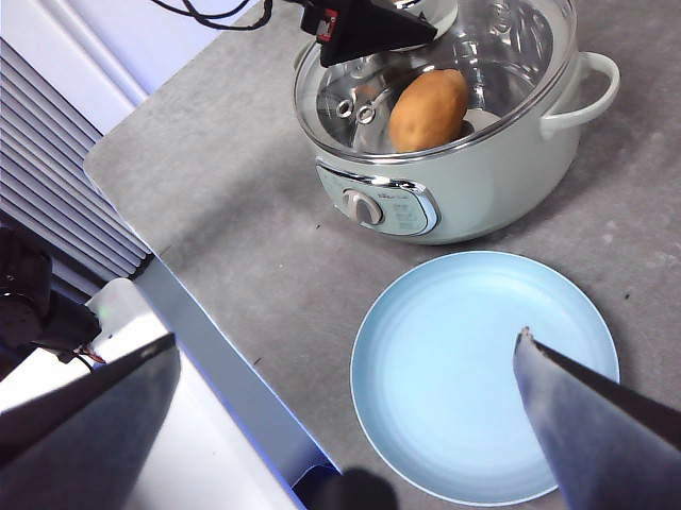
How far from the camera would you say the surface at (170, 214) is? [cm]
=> The depth is 63.6 cm.
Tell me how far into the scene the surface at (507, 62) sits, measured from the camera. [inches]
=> The surface at (507, 62) sits about 18.5 in away.
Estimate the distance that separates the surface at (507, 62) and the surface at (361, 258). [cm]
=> I get 24.0 cm.
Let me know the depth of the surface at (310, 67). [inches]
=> Maybe 18.3 in.
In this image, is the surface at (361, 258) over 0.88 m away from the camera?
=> Nope
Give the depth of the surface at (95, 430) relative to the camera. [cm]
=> Somewhere near 9.2 cm.
